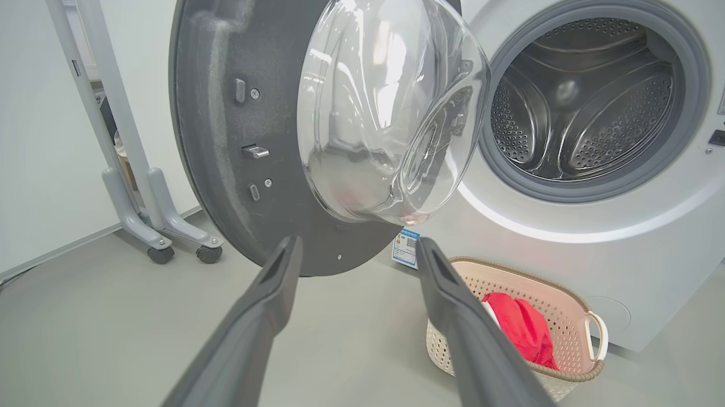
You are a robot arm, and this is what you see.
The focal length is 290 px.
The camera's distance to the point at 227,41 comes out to 17 centimeters.
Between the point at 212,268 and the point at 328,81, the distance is 65 centimeters.
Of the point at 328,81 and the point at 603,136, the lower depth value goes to the point at 328,81.
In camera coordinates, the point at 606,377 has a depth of 51 centimeters.
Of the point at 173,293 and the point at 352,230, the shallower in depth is the point at 352,230.
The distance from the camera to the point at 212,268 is 71 centimeters.
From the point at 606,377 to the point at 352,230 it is 57 centimeters.
